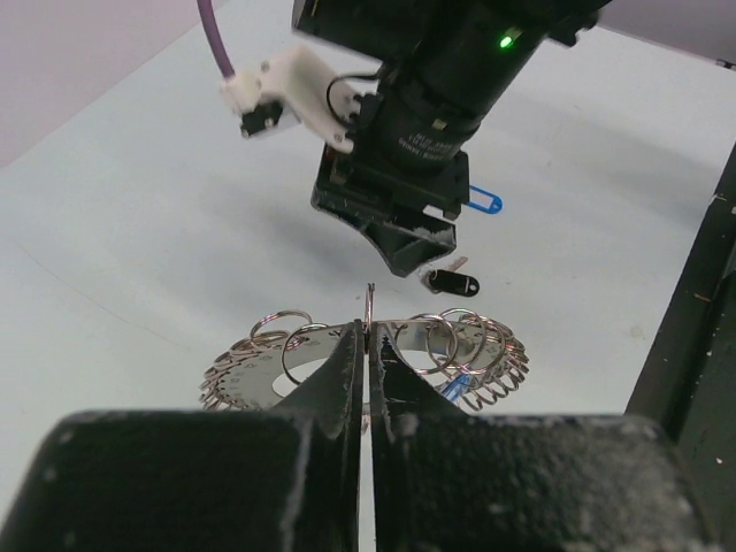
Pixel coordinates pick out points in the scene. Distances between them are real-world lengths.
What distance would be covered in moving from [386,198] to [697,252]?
35.9 centimetres

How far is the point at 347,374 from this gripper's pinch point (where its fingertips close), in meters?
0.050

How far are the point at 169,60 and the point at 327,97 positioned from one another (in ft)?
1.504

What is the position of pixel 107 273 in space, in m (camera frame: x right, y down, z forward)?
(-0.267, -0.006, 0.451)

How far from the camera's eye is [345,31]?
20.6 cm

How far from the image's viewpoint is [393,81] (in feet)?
0.819

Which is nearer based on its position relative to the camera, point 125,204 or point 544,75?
point 125,204

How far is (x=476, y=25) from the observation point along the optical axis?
20.6 cm

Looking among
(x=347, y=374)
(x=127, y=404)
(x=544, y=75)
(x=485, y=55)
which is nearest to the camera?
(x=347, y=374)

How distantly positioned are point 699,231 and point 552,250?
0.524 ft

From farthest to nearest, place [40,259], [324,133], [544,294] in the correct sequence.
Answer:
[40,259] → [544,294] → [324,133]

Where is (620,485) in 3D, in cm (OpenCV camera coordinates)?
(1.8, 1.5, 3.1)

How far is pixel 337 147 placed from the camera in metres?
0.271

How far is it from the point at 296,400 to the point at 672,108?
634 millimetres

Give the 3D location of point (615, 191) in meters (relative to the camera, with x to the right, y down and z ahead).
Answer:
(0.264, -0.095, 0.482)

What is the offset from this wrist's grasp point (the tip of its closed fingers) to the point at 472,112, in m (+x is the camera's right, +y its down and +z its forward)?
(0.056, -0.109, 0.094)

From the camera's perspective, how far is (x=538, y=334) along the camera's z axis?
0.407 m

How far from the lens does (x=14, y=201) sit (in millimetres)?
498

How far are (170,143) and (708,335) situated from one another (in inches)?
23.68

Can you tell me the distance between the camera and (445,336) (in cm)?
15.8

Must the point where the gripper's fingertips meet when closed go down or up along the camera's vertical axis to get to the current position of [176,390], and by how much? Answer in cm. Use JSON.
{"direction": "down", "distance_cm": 7.9}

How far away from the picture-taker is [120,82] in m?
0.589

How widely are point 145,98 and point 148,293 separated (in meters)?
0.291

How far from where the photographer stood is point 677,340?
40.8 centimetres

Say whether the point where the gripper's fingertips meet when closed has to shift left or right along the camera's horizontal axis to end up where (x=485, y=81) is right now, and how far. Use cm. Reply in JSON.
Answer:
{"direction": "right", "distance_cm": 6.0}

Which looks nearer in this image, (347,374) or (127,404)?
(347,374)

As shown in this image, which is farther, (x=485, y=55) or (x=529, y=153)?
(x=529, y=153)
